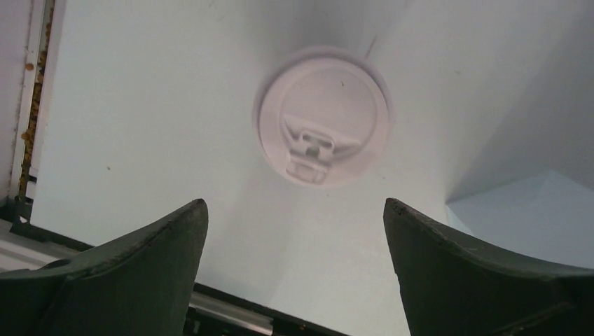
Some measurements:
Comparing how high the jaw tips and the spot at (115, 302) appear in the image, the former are higher.
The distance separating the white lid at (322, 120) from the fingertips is 6 cm.
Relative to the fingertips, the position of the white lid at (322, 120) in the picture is higher.
